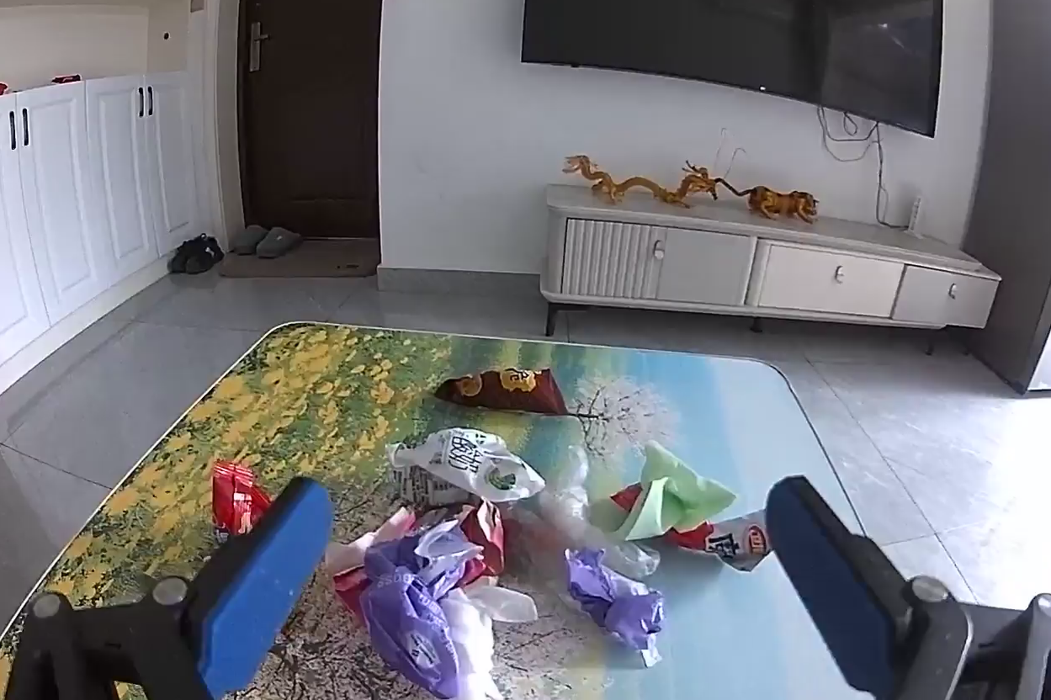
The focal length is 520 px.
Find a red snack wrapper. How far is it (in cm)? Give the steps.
Location: (498, 389)
Edge pixels: (441, 385), (561, 392)
Size in pixels = sqrt((561 - 441)^2 + (392 - 385)^2) = 120 px
Real size: about 10.6 cm
Depth = focal length * real size / size in pixels = 520 * 10.6 / 120 = 45.9 cm
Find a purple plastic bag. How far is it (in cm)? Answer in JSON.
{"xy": [629, 609], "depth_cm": 24.1}
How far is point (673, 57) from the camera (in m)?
1.463
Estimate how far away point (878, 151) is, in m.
1.622
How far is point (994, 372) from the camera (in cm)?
155.1
